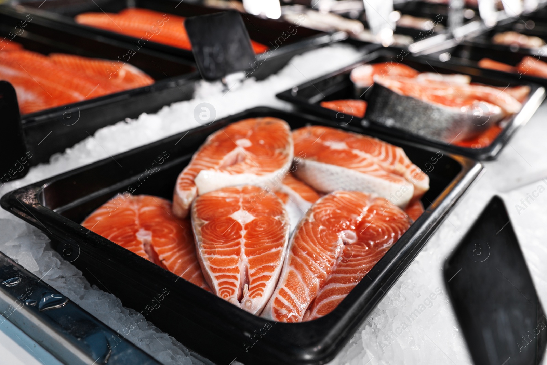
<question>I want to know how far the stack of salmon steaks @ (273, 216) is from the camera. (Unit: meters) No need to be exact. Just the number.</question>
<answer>0.55</answer>
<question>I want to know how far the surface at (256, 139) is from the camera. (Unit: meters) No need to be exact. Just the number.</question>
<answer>0.66</answer>
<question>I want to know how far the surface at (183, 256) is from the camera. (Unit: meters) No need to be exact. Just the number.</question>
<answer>0.53</answer>
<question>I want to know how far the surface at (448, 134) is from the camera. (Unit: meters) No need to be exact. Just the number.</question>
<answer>0.76</answer>
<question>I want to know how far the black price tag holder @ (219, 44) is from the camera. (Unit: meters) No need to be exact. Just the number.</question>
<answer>0.80</answer>
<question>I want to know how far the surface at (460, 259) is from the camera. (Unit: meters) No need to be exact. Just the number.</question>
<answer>0.58</answer>
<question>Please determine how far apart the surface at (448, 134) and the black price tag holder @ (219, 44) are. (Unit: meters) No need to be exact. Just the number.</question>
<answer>0.34</answer>
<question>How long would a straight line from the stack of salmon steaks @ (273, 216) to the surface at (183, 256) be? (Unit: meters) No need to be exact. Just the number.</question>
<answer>0.09</answer>
